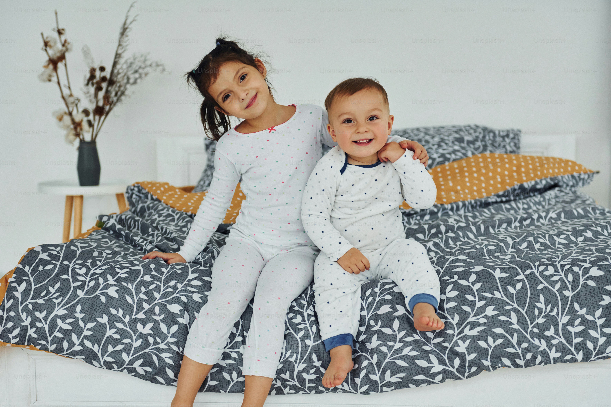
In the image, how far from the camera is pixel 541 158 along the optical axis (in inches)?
69.6

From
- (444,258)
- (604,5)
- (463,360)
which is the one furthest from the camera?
(604,5)

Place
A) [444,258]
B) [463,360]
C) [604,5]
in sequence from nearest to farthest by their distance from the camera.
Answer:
[463,360], [444,258], [604,5]

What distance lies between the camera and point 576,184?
1762 mm

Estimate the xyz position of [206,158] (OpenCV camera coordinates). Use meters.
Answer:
(-0.55, -0.25, 2.34)

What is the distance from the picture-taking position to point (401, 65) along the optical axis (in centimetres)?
231

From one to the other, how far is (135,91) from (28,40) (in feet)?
2.06

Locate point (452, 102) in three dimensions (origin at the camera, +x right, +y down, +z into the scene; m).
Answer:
(0.81, -0.55, 2.33)

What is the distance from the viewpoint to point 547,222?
4.48 ft

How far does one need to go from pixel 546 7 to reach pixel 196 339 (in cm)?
238

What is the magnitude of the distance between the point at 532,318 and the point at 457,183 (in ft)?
2.66

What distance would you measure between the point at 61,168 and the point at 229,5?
1323mm

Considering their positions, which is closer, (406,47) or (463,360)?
(463,360)

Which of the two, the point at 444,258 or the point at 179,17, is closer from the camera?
the point at 444,258

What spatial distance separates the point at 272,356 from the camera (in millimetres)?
846

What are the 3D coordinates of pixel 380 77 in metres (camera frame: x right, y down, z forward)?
(0.41, -0.69, 2.34)

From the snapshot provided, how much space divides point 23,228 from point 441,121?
2471 mm

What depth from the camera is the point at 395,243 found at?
102cm

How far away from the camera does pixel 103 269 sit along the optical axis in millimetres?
1000

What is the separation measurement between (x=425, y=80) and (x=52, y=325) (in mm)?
2068

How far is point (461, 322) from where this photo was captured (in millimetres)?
874

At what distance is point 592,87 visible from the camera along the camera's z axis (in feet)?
7.41
